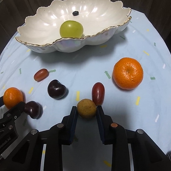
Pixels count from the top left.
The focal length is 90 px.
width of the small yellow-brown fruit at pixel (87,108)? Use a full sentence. To grasp the small yellow-brown fruit at pixel (87,108), the gripper must open about 0.025 metres.
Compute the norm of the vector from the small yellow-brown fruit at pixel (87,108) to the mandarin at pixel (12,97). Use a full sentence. The actual distance between the small yellow-brown fruit at pixel (87,108) and the mandarin at pixel (12,97) is close to 0.132 metres.
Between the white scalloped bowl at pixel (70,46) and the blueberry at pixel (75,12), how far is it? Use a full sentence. The blueberry at pixel (75,12) and the white scalloped bowl at pixel (70,46) sit about 0.207 metres from each other.
